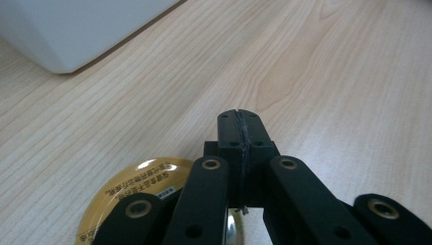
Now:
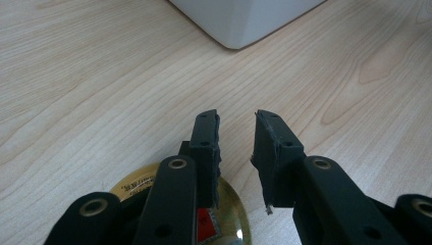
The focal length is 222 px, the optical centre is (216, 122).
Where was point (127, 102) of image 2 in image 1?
out of view
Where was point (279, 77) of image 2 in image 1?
[156, 126]
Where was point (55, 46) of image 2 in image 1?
out of view
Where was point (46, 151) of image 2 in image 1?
out of view
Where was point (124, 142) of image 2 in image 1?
out of view
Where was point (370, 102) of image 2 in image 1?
[269, 134]
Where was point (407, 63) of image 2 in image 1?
[312, 72]
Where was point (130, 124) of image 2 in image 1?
out of view
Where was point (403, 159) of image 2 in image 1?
hidden
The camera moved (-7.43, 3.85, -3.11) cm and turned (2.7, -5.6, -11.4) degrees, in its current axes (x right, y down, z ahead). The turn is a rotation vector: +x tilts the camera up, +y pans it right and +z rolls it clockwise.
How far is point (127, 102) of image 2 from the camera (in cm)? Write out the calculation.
In image 1: out of view, so can't triangulate
Estimated depth: about 14.9 cm
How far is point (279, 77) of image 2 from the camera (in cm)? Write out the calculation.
In image 1: (156, 126)
Lens distortion: small
Without the rotation = (156, 126) rotated by (-2.7, 5.6, 11.4) degrees = (178, 127)
Shift in x = 178 - 279 = -101 px
Pixels from centre = 178 - 216 = -38 px
Depth = (focal length * move right - pixels from centre * move ahead) / shift = (222 * (-7.43) - (-38) * (-3.11)) / (-101) = (-1649.46 - 118.18) / (-101) = -1767.64 / (-101) = 17.5 cm
